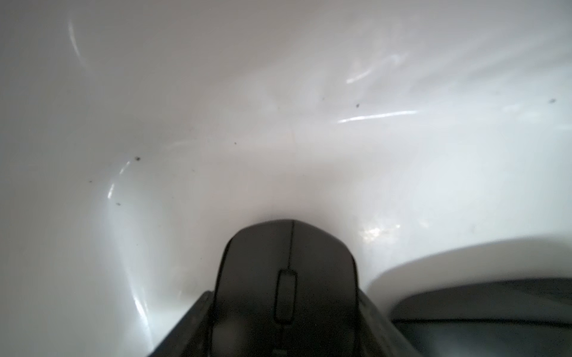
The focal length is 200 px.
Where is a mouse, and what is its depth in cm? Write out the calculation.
Location: (284, 304)
Edge pixels: (215, 288), (358, 288)
Size in the image = 358 - 215 = 143 px
True size ≈ 5.5 cm
Distance = focal length * true size / size in the image = 200 * 5.5 / 143 = 7.7 cm
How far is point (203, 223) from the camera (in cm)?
9.1
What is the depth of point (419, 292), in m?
0.092
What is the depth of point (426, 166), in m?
0.076
